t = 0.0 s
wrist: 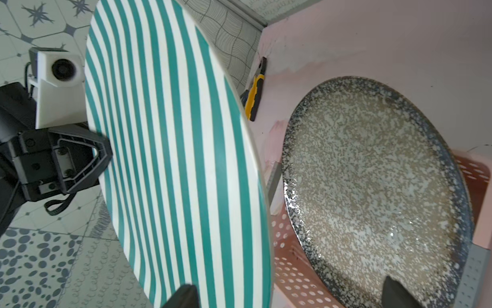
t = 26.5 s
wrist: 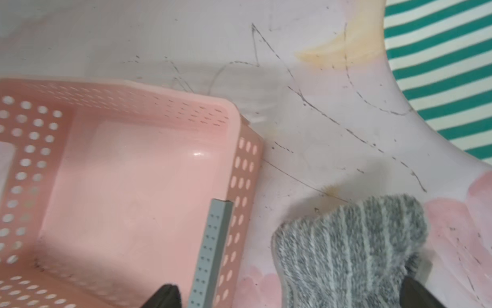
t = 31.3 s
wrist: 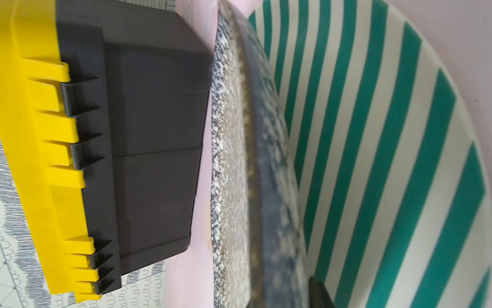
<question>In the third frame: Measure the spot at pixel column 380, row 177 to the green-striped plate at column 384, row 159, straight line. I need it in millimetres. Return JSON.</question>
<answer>{"answer_mm": 9}</answer>
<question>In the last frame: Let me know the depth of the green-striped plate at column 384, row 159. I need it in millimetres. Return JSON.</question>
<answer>{"answer_mm": 128}</answer>
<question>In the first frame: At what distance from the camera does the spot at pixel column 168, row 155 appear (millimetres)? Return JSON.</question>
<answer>{"answer_mm": 183}</answer>
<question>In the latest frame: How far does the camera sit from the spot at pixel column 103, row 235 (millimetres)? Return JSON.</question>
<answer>{"answer_mm": 355}</answer>
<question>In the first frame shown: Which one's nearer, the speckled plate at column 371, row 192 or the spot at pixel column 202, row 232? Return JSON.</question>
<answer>{"answer": "spot at pixel column 202, row 232"}</answer>
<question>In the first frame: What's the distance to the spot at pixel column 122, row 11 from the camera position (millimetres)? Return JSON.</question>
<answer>{"answer_mm": 184}</answer>
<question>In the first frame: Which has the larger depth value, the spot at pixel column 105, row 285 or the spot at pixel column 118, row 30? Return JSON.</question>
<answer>{"answer": "spot at pixel column 105, row 285"}</answer>
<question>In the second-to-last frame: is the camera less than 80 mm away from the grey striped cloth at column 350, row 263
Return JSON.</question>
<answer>{"answer": false}</answer>
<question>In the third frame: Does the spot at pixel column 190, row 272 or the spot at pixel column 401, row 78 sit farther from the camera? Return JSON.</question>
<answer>{"answer": "spot at pixel column 190, row 272"}</answer>
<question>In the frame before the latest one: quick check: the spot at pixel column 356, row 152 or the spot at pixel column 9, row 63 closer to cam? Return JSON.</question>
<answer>{"answer": "spot at pixel column 356, row 152"}</answer>
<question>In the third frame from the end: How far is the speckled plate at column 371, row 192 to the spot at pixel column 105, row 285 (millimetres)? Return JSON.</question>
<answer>{"answer_mm": 713}</answer>
